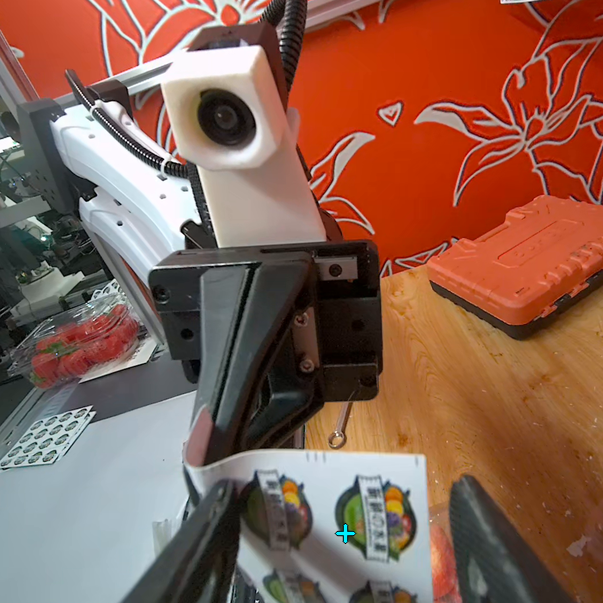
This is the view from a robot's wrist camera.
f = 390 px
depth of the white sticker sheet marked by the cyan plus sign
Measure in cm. ~8.6cm
